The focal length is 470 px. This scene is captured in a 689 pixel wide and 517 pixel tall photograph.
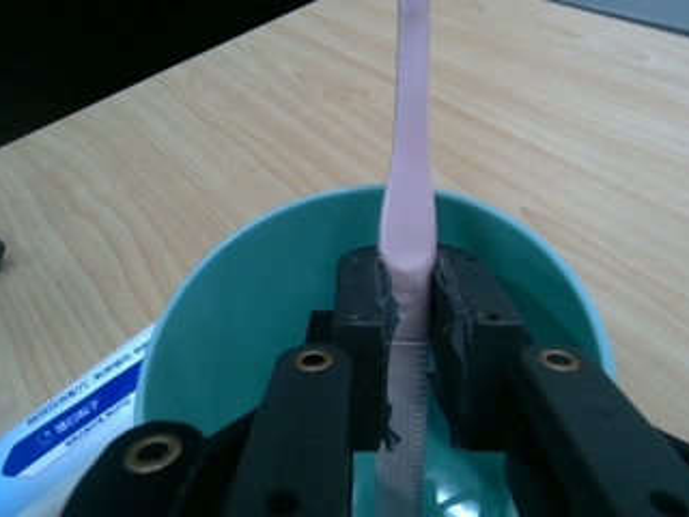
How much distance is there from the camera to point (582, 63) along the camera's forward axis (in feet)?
1.023

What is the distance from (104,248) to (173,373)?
0.660 ft

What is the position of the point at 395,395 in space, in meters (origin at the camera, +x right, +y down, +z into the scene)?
(0.010, 0.028, 0.094)

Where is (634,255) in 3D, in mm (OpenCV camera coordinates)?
(132, -1, 207)

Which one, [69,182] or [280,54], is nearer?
[69,182]

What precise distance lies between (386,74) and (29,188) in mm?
260

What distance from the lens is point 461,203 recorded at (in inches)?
3.46

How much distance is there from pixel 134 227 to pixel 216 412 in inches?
8.25

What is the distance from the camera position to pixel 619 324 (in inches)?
7.36

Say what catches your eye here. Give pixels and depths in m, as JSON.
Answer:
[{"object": "teal cup", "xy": [235, 313], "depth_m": 0.115}, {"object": "pink toothbrush", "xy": [405, 194], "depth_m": 0.091}]

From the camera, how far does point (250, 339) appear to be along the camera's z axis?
0.401 feet

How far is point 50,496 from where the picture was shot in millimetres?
161

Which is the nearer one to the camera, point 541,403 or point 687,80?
point 541,403

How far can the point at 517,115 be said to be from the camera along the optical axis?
0.287 meters

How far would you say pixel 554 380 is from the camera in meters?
0.065

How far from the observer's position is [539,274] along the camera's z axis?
9.8cm

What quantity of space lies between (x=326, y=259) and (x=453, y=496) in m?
0.100
